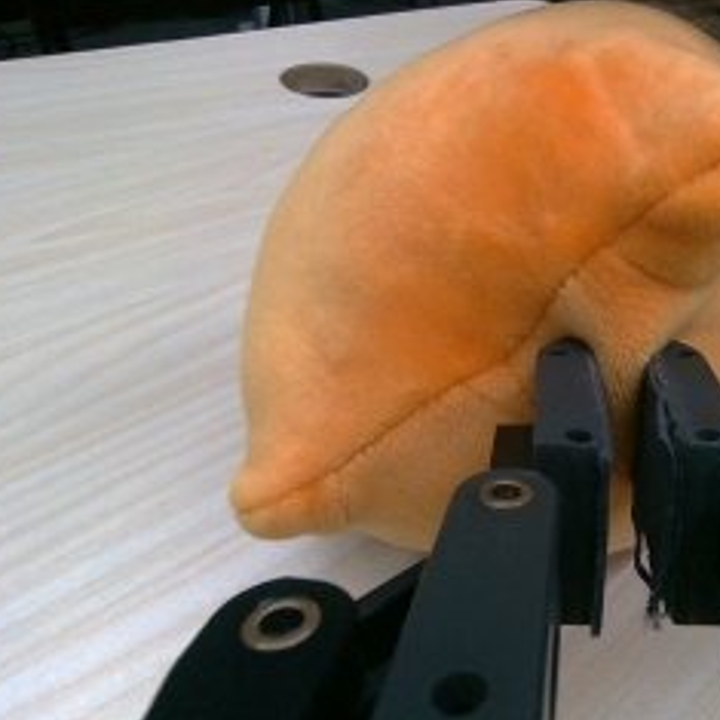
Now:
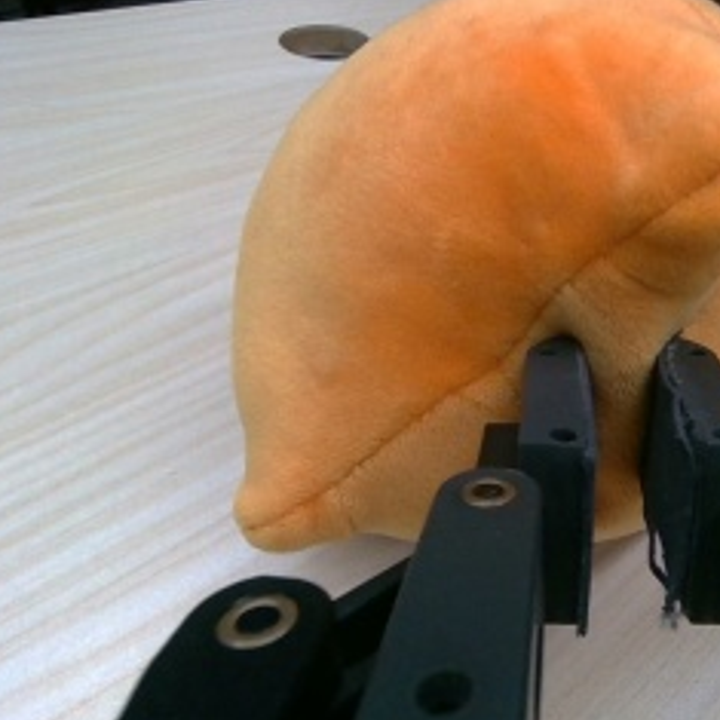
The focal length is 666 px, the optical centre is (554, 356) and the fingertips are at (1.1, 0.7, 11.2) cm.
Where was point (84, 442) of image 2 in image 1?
[80, 472]
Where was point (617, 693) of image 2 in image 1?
[603, 697]
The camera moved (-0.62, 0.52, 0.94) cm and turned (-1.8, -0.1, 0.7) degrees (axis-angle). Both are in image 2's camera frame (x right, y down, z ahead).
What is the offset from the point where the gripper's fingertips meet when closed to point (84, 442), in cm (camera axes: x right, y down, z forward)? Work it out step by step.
Match in image 1: (80, 472)
Lens distortion: small
Without the rotation = (80, 472) rotated by (1.8, 0.1, -0.7) degrees = (85, 456)
Disparity in y = 456 - 442 = 14 px
Pixels from centre = 456 - 356 = 100 px
Depth = (focal length · move down - pixels from centre · move ahead) / disparity = (666 · 0.52 - 100 · 0.94) / 14 = (346.32 - 94) / 14 = 252.32 / 14 = 18.0 cm
Right of the camera ≈ -12.9 cm
Down from the camera ≈ 2.3 cm
From the fingertips = (right, down, depth) - fingertips = (-12.9, 2.3, 18.0) - (1.1, 0.7, 11.2) = (-14.0, 1.6, 6.8) cm
Is that point where the fingertips would close? no
